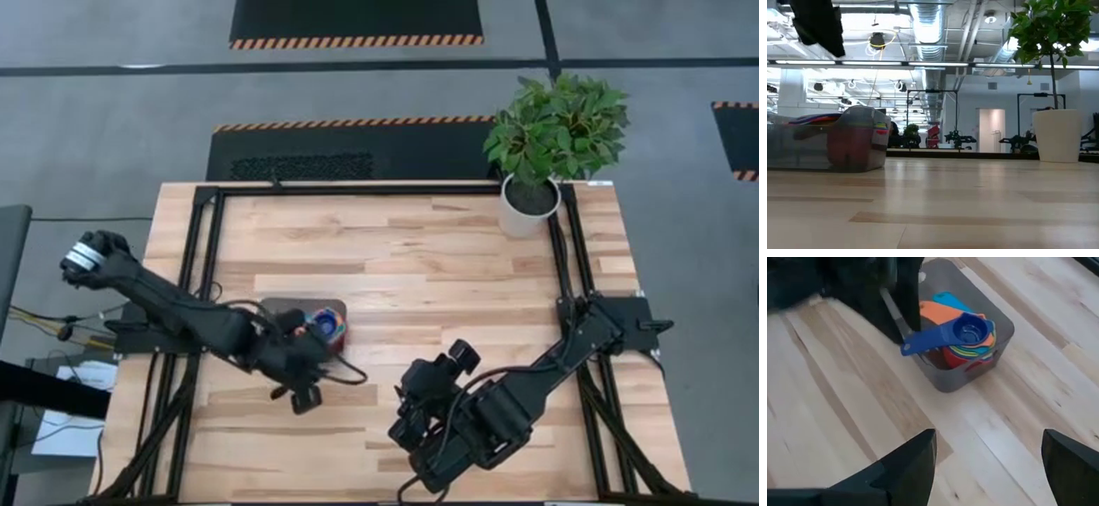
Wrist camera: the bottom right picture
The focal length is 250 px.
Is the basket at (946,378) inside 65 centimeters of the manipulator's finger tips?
Yes
